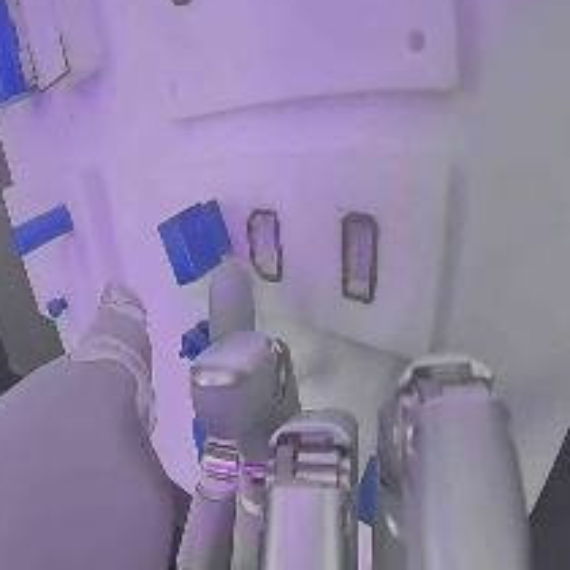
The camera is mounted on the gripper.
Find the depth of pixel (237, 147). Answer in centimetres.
about 14.0 centimetres
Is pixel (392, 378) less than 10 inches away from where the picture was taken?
yes
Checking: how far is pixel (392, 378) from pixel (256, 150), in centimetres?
about 8.3 centimetres
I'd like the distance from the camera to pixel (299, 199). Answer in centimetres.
about 12.8 centimetres
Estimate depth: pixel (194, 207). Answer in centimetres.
about 14.0 centimetres
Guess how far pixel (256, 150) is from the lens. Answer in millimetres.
about 136 millimetres
